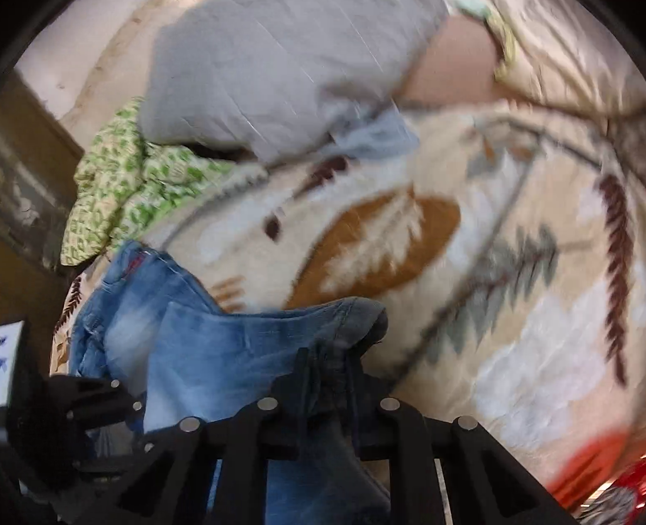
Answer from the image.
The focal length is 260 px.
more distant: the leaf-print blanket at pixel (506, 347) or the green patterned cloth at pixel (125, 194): the green patterned cloth
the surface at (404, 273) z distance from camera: 0.188 m
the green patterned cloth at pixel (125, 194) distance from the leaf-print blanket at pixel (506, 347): 0.633 m
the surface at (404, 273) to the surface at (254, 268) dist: 0.148 m
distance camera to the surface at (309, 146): 0.276 m
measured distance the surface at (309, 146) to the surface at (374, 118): 0.112 m
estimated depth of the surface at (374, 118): 0.307 m
